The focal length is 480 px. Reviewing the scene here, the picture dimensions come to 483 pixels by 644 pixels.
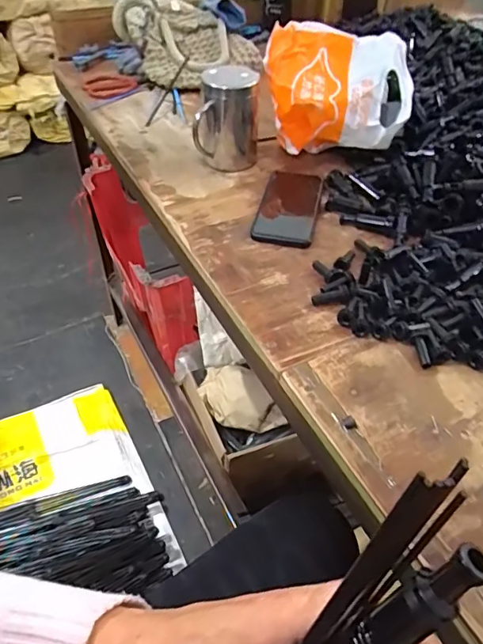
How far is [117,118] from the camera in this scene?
81.5 centimetres

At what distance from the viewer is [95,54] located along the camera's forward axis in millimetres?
971

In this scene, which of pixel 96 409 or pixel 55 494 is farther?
pixel 96 409

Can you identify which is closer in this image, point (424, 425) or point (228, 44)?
point (424, 425)

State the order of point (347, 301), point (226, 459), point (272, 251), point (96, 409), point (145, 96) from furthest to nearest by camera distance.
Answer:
point (96, 409)
point (226, 459)
point (145, 96)
point (272, 251)
point (347, 301)

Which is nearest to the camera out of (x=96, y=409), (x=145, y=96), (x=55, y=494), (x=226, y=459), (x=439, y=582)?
(x=439, y=582)

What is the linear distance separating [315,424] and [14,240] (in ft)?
5.060

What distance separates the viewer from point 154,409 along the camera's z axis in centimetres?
126.1

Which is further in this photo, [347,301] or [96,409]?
[96,409]

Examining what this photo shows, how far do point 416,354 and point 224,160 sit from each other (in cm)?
40.9

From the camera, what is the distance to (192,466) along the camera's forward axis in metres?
1.154

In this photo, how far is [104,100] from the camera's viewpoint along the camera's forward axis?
85.7cm

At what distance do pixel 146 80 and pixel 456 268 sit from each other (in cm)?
67.3

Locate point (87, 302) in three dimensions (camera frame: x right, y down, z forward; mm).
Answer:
(-480, -61, 1511)

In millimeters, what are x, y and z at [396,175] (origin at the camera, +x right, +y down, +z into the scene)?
(207, -196, 647)

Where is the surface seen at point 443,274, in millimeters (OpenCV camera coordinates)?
(223, -53, 536)

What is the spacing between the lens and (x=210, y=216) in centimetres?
61.7

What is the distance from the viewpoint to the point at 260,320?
0.490m

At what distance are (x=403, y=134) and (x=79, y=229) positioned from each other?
1256mm

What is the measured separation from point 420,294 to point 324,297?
10.0 centimetres

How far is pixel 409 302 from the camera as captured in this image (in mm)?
499

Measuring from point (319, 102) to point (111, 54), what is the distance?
0.545 metres

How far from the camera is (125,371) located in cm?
131.2
